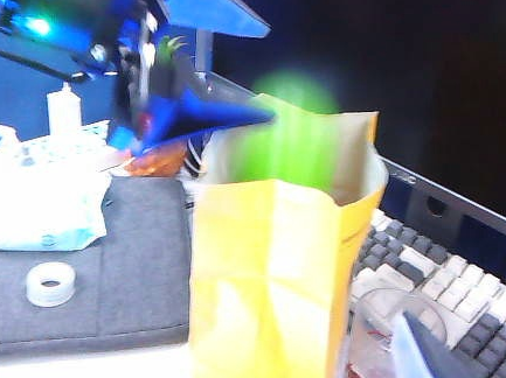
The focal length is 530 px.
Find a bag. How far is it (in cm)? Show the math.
Location: (276, 245)
Edges: (193, 239), (350, 264)
Apparent size = sqrt((350 - 193)**2 + (264 - 239)**2) = 159 px
Real size ~ 9.3 cm
Depth = focal length * real size / apparent size = 530 * 9.3 / 159 = 31.0 cm
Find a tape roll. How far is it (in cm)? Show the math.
Location: (50, 280)
Edges: (26, 284), (74, 284)
Apparent size = 74 - 26 = 48 px
Real size ~ 4.9 cm
Depth = focal length * real size / apparent size = 530 * 4.9 / 48 = 54.1 cm
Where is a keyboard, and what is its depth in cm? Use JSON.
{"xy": [501, 331], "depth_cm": 52.4}
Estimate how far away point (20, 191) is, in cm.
65.0
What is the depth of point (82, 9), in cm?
26.5
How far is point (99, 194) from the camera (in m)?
0.68
